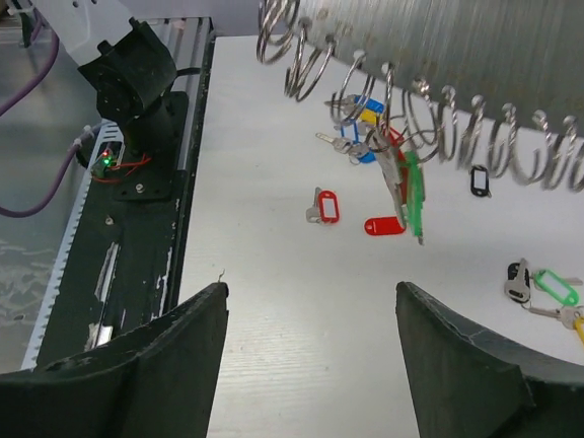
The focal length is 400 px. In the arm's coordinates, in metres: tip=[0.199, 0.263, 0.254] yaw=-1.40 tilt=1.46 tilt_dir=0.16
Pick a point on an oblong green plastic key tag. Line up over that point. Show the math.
Oblong green plastic key tag: pixel (548, 281)
Where the gripper would land: (309, 409)
Error right in the image ≈ 0.254 m
Error up in the image ≈ 0.124 m
Image right, in the arm's axes = (cos(yaw), sin(yaw)) = (cos(-1.40), sin(-1.40)) = (0.170, -0.985)
Image up, in the arm's axes = (-sin(yaw), cos(yaw)) = (0.985, 0.170)
Move = error right · image right + error up · image up = 0.254 · (0.170, -0.985) + 0.124 · (0.985, 0.170) = (0.165, -0.229) m
Goal = tip + move = (0.199, 0.263) + (0.165, -0.229) = (0.364, 0.034) m
Length of the move = √(0.165² + (-0.229)²) = 0.282 m
Lined up before moving (within 0.02 m)? 0.282 ≥ 0.02, so no
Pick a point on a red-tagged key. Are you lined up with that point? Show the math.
Red-tagged key: pixel (385, 225)
Where the gripper would land: (309, 409)
Error right in the image ≈ 0.087 m
Error up in the image ≈ 0.197 m
Image right, in the arm's axes = (cos(yaw), sin(yaw)) = (cos(-1.40), sin(-1.40)) = (0.170, -0.985)
Image up, in the arm's axes = (-sin(yaw), cos(yaw)) = (0.985, 0.170)
Move = error right · image right + error up · image up = 0.087 · (0.170, -0.985) + 0.197 · (0.985, 0.170) = (0.209, -0.052) m
Goal = tip + move = (0.199, 0.263) + (0.209, -0.052) = (0.408, 0.211) m
Length of the move = √(0.209² + (-0.052)²) = 0.215 m
Lined up (within 0.02 m)? 0.215 ≥ 0.02, so no
